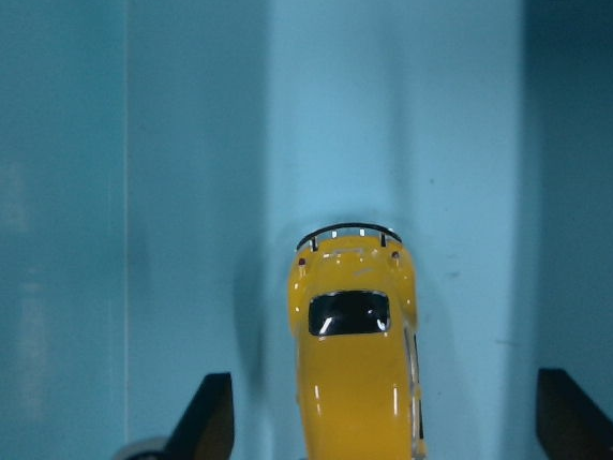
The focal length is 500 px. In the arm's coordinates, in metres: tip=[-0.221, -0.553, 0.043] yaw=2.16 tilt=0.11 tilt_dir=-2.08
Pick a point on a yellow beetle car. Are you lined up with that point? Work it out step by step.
Yellow beetle car: at (350, 282)
Going straight down, the gripper lands at: (382, 384)
Offset right in the picture ~ -0.010 m
Offset up in the picture ~ 0.032 m
Picture right, in the arm's axes = (cos(yaw), sin(yaw)) = (cos(2.16), sin(2.16)) = (-0.556, 0.831)
Picture up, in the arm's axes = (-sin(yaw), cos(yaw)) = (-0.831, -0.556)
Move = offset right * picture right + offset up * picture up = -0.010 * (-0.556, 0.831) + 0.032 * (-0.831, -0.556) = (-0.021, -0.026) m
New position = tip + move = (-0.221, -0.553) + (-0.021, -0.026) = (-0.242, -0.579) m
Length of the move = sqrt((-0.021)**2 + (-0.026)**2) = 0.033 m
Lined up (within 0.02 m)? 0.033 >= 0.02, so no
